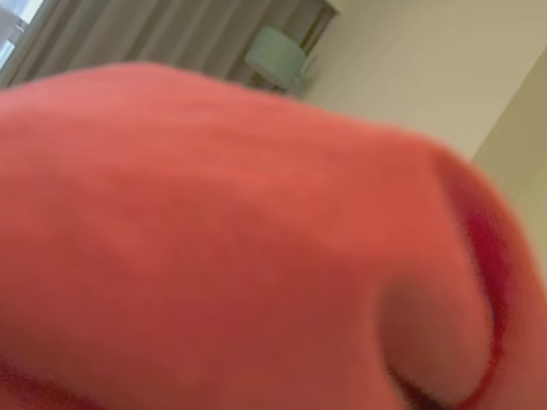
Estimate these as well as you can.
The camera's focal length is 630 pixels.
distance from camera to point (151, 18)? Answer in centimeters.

355.1 cm

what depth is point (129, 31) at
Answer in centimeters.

351.3 cm

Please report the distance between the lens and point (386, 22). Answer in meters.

3.337 m

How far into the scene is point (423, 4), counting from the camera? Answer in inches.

123.8 in

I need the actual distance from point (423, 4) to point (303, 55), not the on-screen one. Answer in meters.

0.822 m

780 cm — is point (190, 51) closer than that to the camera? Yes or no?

Yes

